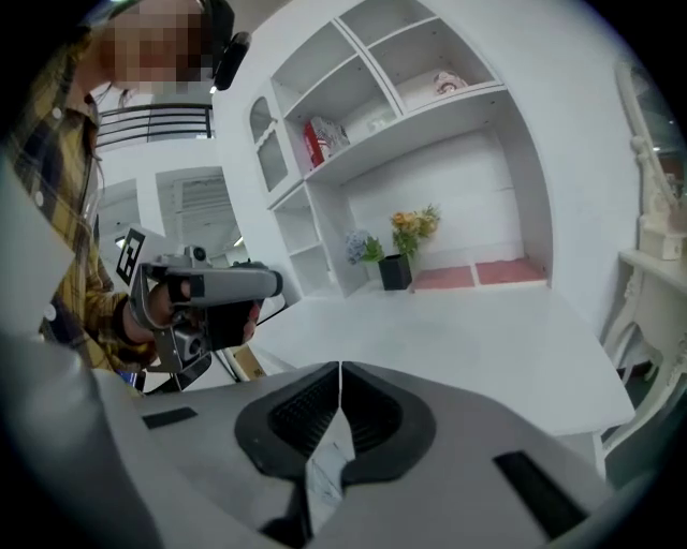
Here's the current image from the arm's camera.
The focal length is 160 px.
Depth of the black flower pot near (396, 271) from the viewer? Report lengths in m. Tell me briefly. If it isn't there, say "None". Somewhere near 0.547 m.
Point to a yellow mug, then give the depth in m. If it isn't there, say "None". None
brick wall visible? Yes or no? no
